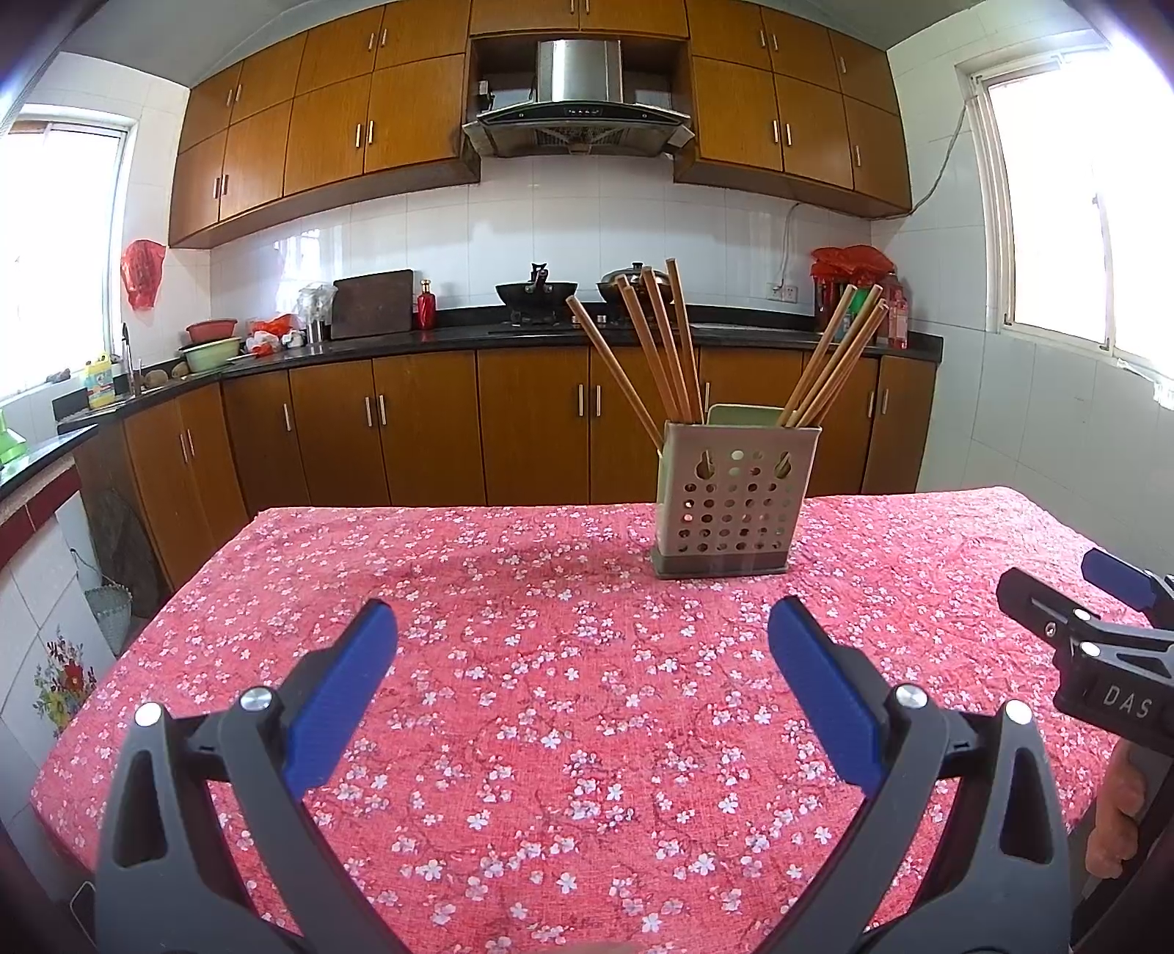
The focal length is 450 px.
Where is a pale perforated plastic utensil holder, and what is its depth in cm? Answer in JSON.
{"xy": [731, 485], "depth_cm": 36.5}
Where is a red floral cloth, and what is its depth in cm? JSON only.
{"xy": [585, 750], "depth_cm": 22.8}
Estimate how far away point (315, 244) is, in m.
1.763
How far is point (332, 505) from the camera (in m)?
1.641
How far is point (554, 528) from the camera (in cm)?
48.2
